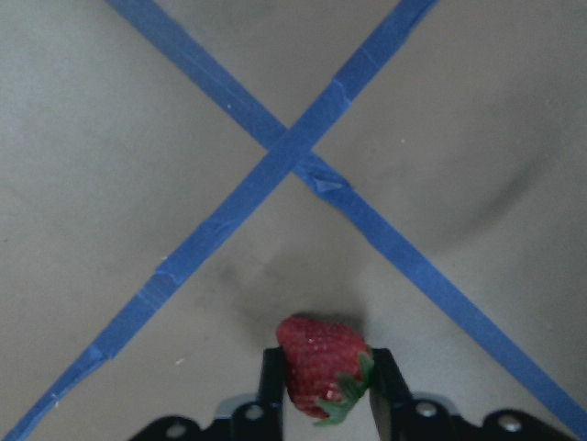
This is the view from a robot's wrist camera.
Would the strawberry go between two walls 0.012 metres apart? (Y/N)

N

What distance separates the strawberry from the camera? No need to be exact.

0.14 metres

